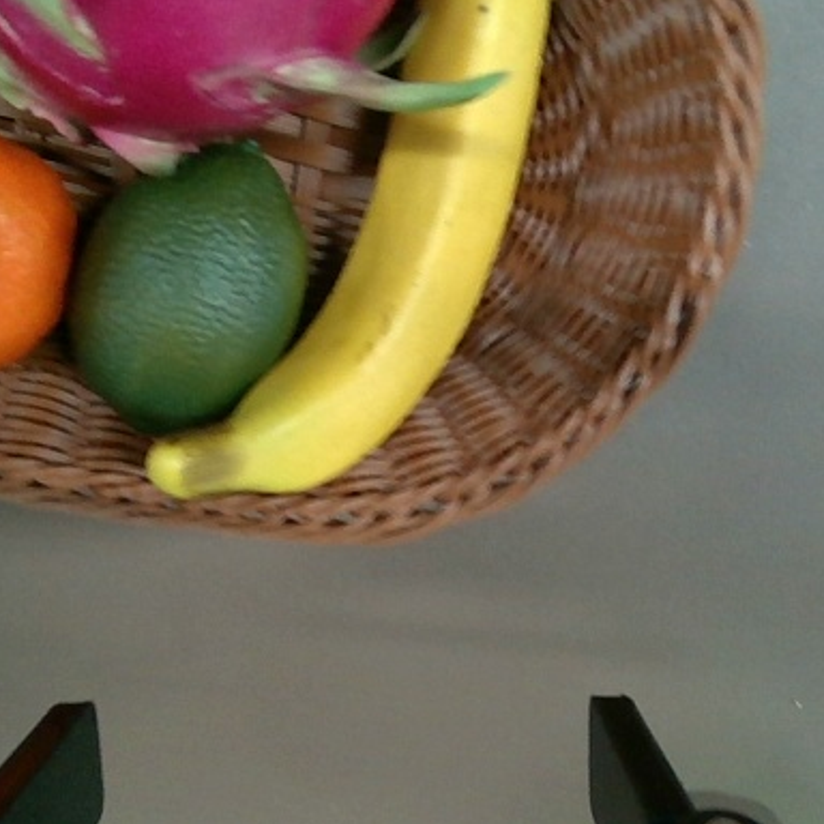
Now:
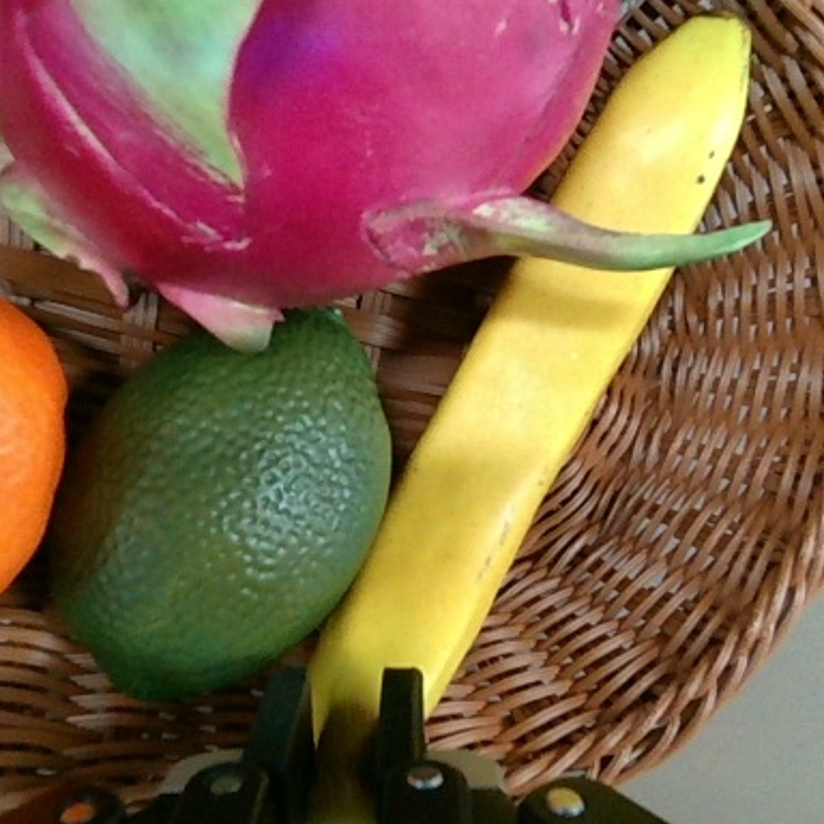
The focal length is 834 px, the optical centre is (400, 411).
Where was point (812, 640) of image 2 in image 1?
[746, 436]
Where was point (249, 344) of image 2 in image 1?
[159, 171]
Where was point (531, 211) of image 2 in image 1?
[325, 68]
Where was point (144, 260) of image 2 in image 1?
[77, 110]
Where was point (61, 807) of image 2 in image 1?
on the gripper
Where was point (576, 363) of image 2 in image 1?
[438, 183]
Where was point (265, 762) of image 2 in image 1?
on the gripper
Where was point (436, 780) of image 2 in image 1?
on the gripper
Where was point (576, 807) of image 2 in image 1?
on the gripper
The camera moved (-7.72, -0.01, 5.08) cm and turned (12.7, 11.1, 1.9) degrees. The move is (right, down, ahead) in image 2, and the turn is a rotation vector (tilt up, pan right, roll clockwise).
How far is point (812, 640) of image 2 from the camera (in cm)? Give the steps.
Match in image 1: (746, 436)
Lens distortion: small
Without the rotation = (746, 436) rotated by (-12.7, -11.1, -1.9) degrees = (579, 610)
Shift in x = 579 − 812 = -233 px
Pixels from centre = 579 − 400 = 179 px
Depth = (focal length × move right − pixels from centre × move ahead) / shift = (834 × (-7.72) − 179 × 5.08) / (-233) = (-6438.48 − 909.32) / (-233) = -7347.8 / (-233) = 31.5 cm
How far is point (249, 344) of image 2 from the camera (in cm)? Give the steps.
Match in image 1: (159, 171)
Lens distortion: small
Without the rotation = (159, 171) rotated by (-12.7, -11.1, -1.9) degrees = (-21, 363)
Shift in x = -21 − 249 = -270 px
Pixels from centre = -21 − 400 = -421 px
Depth = (focal length × move right − pixels from centre × move ahead) / shift = (834 × (-7.72) − (-421) × 5.08) / (-270) = (-6438.48 − (-2138.68)) / (-270) = -4299.8 / (-270) = 15.9 cm
